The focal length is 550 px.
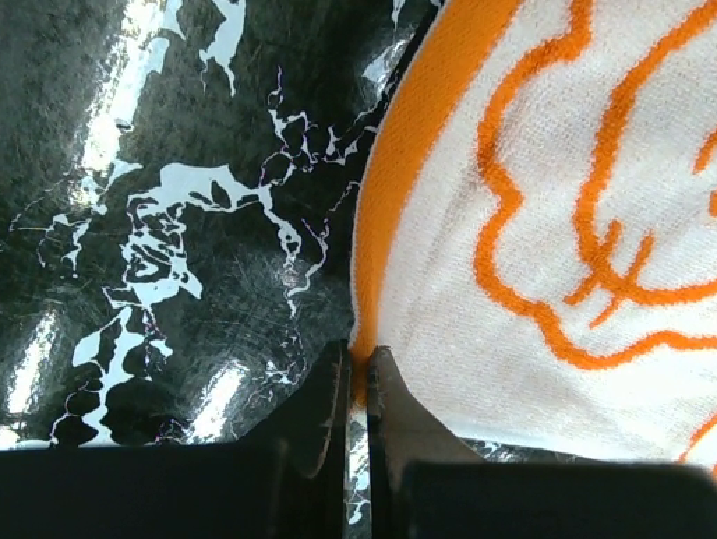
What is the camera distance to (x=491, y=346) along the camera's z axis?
17.1 cm

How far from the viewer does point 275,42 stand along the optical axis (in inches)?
5.16

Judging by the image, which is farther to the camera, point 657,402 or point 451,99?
point 657,402

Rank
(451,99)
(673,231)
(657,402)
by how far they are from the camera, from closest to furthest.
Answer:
(451,99) → (673,231) → (657,402)

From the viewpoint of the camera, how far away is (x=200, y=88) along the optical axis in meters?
0.135

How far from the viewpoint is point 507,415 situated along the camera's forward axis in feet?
0.606

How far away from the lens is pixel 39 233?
5.89 inches

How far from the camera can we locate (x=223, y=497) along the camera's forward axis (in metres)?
0.042

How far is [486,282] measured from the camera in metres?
0.161

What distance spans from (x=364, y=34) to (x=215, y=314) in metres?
0.092

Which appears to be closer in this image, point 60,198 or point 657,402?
point 60,198

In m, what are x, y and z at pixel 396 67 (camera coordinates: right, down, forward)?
(0.010, -0.050, 0.137)

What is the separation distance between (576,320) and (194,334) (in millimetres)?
121

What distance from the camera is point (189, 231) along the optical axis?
154mm

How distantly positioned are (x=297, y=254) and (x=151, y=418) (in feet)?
0.271

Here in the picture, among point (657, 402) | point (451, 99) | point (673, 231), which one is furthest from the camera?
point (657, 402)

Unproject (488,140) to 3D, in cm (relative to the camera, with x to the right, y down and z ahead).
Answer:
(3.4, -3.3, 14.2)

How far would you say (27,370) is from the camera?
173 mm

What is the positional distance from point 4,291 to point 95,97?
2.60 inches

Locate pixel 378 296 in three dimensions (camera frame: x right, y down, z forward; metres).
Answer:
(0.006, 0.008, 0.156)

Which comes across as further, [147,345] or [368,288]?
[147,345]

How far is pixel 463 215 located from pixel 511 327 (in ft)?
0.139

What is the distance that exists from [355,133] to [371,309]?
1.89 inches
